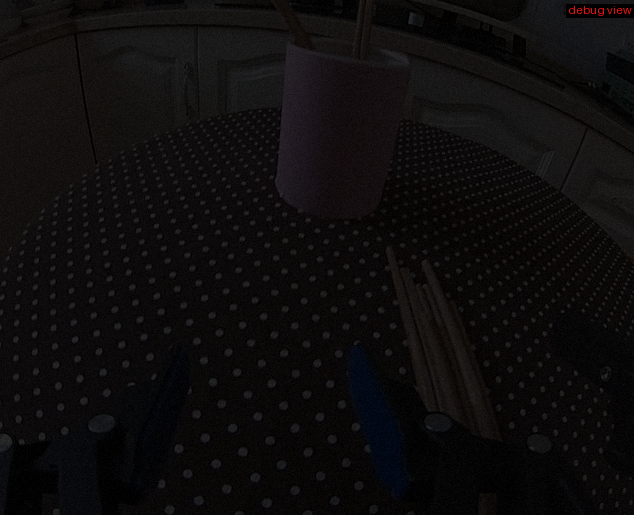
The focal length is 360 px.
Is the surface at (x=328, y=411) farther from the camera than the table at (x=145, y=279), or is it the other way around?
Probably the table at (x=145, y=279).
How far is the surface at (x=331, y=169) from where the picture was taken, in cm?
That's 22.5 cm.
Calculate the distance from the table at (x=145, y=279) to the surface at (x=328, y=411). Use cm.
I'd say 12.0 cm.
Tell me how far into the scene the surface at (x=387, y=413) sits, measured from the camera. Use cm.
8.6 cm, roughly.
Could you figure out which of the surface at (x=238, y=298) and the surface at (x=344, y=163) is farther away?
I'd go with the surface at (x=344, y=163).
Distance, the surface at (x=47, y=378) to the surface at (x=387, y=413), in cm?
~15.0 cm
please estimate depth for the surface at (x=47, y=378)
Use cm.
I'd estimate 12.8 cm.
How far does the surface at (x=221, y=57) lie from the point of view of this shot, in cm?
Roughly 65.9 cm.
